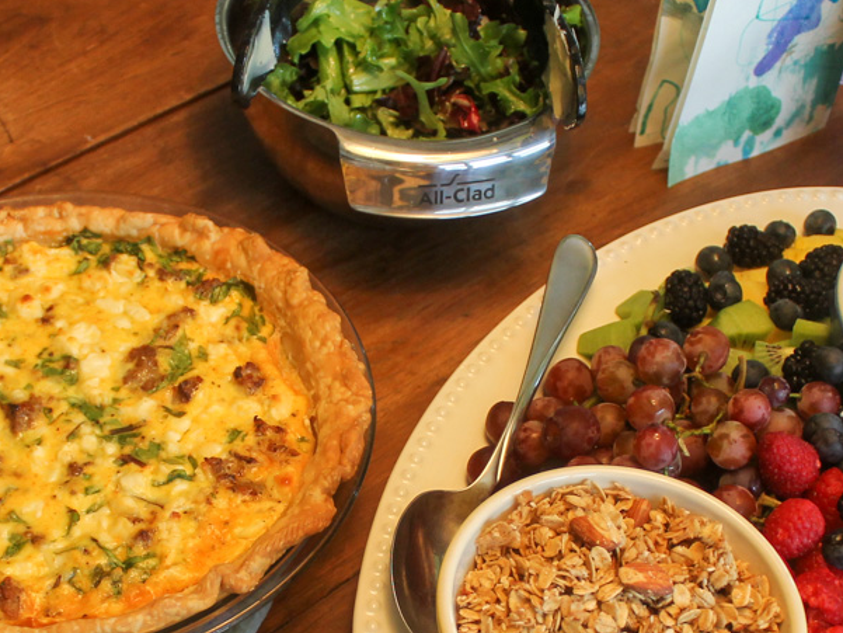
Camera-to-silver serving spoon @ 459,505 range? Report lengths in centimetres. 53cm
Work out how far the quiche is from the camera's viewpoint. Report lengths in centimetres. 58cm
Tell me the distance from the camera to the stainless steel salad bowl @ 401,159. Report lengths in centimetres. 59cm
